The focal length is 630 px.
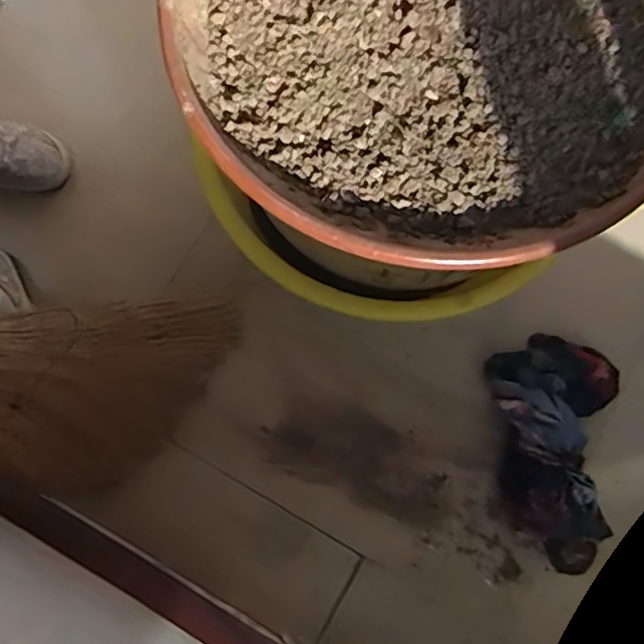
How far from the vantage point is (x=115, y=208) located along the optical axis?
121.4cm

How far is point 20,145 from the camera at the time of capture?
83.5cm

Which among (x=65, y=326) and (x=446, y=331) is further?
(x=446, y=331)

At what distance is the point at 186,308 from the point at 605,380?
0.54 meters

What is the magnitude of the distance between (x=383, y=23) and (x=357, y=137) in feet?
0.36

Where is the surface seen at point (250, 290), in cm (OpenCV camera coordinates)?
(-9.4, -4.1, 82.7)

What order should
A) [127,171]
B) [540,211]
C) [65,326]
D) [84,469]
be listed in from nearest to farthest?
[540,211] < [65,326] < [84,469] < [127,171]

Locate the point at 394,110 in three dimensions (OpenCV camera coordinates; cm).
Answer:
(6.3, -18.2, 54.2)

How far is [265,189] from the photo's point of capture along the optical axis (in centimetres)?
49.9

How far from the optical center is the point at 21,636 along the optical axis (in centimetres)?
45.9

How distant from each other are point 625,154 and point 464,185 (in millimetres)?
149

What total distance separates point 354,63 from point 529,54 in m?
0.15

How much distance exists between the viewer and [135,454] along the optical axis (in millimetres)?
781

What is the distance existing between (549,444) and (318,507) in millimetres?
300

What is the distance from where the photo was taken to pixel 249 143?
1.729ft

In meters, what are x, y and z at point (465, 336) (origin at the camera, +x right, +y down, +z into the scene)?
(0.196, 0.020, 0.858)

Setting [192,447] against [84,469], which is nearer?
[84,469]

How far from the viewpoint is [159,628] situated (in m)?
0.61

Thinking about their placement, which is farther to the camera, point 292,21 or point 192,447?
point 192,447

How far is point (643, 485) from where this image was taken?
2.831 ft

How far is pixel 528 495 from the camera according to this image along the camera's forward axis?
2.526 ft

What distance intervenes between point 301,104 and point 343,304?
234 mm

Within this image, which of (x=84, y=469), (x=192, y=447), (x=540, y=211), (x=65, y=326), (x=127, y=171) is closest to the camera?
(x=540, y=211)
